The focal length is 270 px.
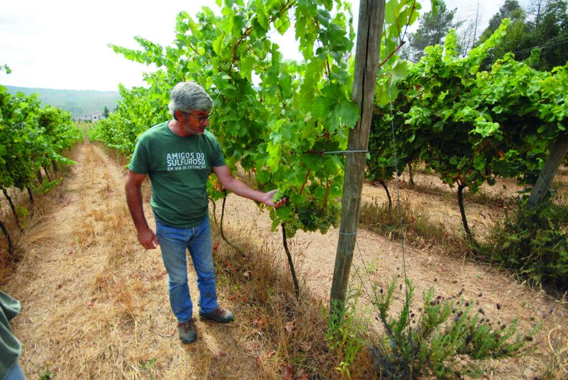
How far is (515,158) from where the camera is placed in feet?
14.1

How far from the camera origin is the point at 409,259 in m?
3.98

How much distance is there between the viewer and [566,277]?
309 cm

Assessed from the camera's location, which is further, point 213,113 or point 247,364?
point 213,113

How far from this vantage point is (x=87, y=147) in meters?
22.8

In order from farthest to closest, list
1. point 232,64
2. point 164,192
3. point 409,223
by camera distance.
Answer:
point 409,223 > point 232,64 > point 164,192

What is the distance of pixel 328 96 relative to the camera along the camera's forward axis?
5.15 ft

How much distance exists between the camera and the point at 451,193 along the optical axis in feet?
23.1

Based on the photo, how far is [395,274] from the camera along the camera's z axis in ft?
11.6

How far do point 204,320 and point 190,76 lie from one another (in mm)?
2576

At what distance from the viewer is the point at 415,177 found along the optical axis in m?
8.90

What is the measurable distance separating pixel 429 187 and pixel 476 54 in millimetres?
4541

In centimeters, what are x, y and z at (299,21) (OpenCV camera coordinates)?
(10, -102, 167)

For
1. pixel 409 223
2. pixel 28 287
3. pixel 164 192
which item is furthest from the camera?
pixel 409 223

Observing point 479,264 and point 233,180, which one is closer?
point 233,180

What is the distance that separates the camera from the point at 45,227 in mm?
5086

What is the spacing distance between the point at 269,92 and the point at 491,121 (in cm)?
294

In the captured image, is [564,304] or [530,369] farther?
[564,304]

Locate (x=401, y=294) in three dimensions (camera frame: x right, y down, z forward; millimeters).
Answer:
(1328, 1187, 3098)

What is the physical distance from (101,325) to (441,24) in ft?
133

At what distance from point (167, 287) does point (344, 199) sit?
261cm

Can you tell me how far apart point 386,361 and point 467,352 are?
1.56ft

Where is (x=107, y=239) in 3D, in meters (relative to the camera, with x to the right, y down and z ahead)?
(-2.85, 0.80, 4.41)
